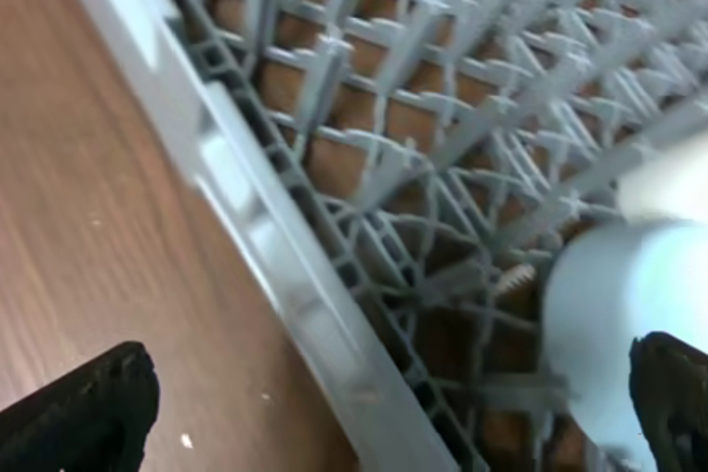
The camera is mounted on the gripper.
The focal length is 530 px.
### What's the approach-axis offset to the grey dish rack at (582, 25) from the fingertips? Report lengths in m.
0.295 m

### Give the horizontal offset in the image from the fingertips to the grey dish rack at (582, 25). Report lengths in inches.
Right by 5.2 in

